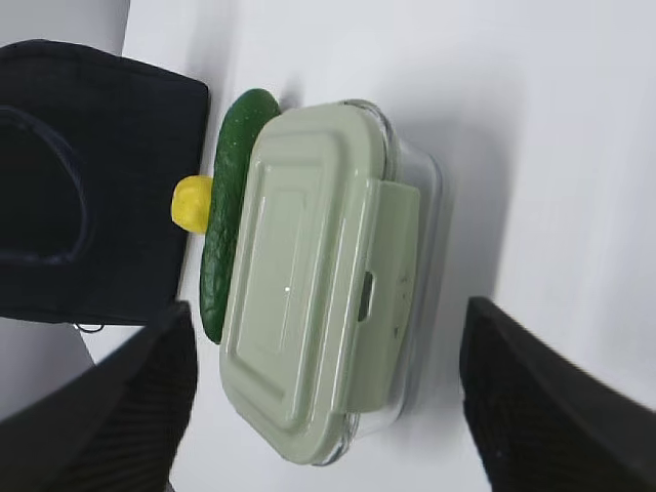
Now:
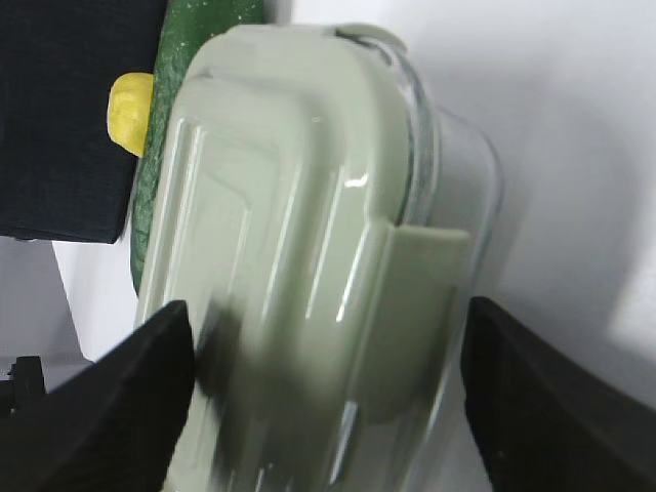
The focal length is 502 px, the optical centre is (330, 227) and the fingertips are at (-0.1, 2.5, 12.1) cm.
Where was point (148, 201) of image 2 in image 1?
[214, 250]
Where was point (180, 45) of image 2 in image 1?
[233, 144]
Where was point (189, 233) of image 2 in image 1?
[266, 222]
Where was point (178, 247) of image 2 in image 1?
[258, 229]
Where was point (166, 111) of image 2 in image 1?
[225, 185]
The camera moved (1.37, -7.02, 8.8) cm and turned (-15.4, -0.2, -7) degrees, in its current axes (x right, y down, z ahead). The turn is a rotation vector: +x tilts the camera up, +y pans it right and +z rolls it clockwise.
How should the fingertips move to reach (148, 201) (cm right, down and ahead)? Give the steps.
In image 1: (214, 250)
Lens distortion: small
With the camera's turn undone = (214, 250) rotated by (15.4, 0.2, 7) degrees = (219, 99)
Shift in y = 99 - 201 = -102 px
Pixels from centre = 99 - 227 = -128 px
Depth = (focal length * move down - pixels from centre * move ahead) / shift = (502 * (-7.02) - (-128) * 8.8) / (-102) = (-3524.04 - (-1126.4)) / (-102) = -2397.64 / (-102) = 23.5 cm
Right of the camera = (x - centre x) * depth / focal length = (148 - 330) * 23.5 / 502 = -8.5 cm
Down from the camera = (y - centre y) * depth / focal length = (201 - 227) * 23.5 / 502 = -1.2 cm
From the fingertips = (right, down, depth) - fingertips = (-8.5, -1.2, 23.5) - (-0.1, 2.5, 12.1) = (-8.4, -3.7, 11.4) cm
Between the fingers? no
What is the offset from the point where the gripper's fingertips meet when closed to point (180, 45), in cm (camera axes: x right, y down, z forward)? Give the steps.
In image 1: (233, 144)
Lens distortion: small
With the camera's turn undone = (233, 144) rotated by (15.4, 0.2, 7) degrees = (247, -17)
Shift in x = 247 - 180 = 67 px
Pixels from centre = 247 - 330 = -83 px
Depth = (focal length * move right - pixels from centre * move ahead) / shift = (502 * 1.37 - (-83) * 8.8) / 67 = (687.74 - (-730.4)) / 67 = 1418.14 / 67 = 21.2 cm
Right of the camera: about -6.2 cm
Down from the camera: about -7.6 cm
From the fingertips = (right, down, depth) - fingertips = (-6.2, -7.6, 21.2) - (-0.1, 2.5, 12.1) = (-6.1, -10.1, 9.1) cm
Between the fingers? no
